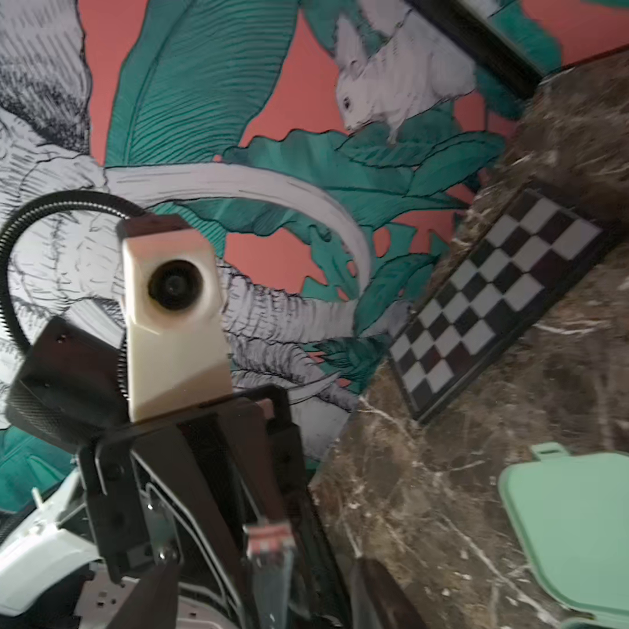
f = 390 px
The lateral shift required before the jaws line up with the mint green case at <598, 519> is 23.9 cm right.
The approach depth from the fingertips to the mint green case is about 13.9 cm.
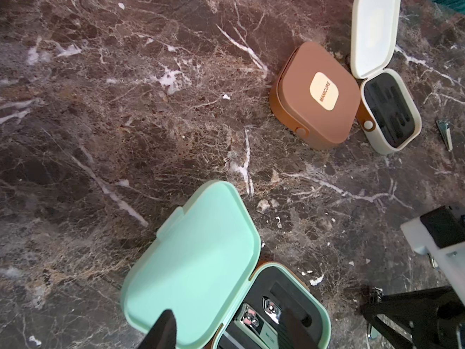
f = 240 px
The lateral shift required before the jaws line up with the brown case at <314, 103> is 10.6 cm right.
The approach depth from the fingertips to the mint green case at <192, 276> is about 6.7 cm.
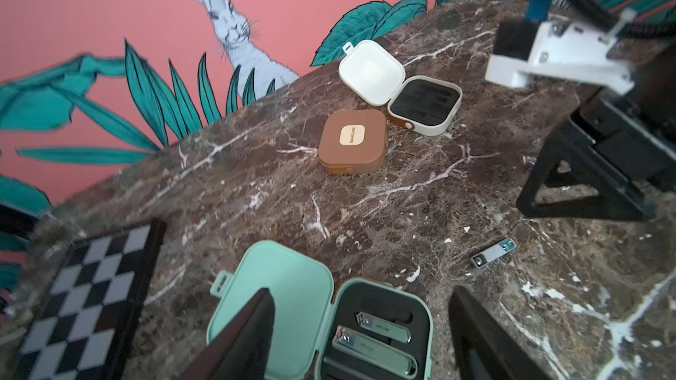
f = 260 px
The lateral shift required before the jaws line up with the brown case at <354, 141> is 0.7 cm left.
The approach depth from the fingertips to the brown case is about 30.9 cm.
